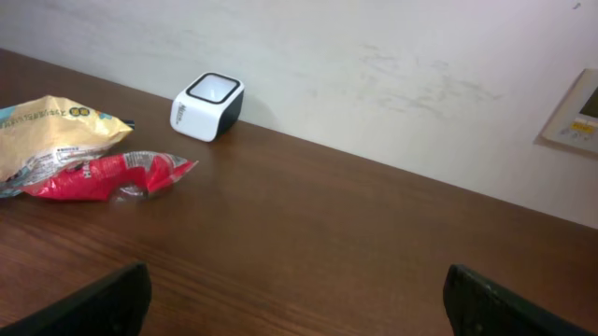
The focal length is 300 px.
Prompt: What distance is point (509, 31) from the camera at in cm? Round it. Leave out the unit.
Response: 48

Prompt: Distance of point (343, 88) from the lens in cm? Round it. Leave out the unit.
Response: 57

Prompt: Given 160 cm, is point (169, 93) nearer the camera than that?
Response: Yes.

